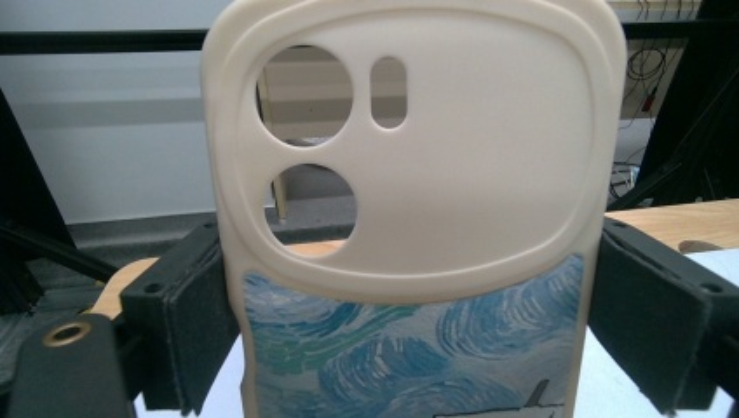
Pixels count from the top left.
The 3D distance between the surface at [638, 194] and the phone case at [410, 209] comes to 158.0 centimetres.
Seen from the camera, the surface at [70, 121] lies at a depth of 110.5 centimetres.
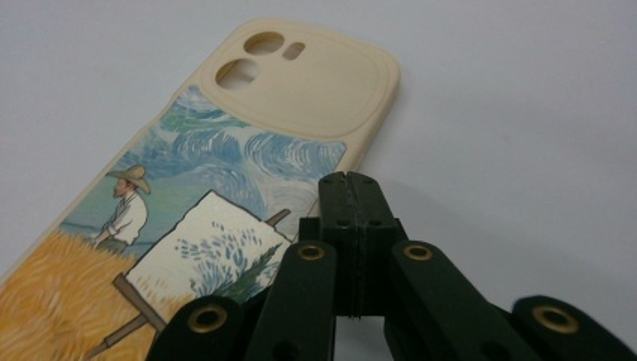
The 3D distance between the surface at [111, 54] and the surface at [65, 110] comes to 3.8 centimetres.
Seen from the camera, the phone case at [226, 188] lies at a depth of 9.7 centimetres.
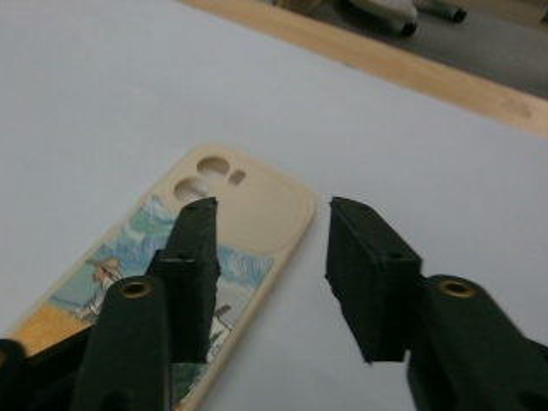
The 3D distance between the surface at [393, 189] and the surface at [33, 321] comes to 19.9 centimetres.
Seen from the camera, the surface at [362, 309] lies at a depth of 8.3 centimetres.
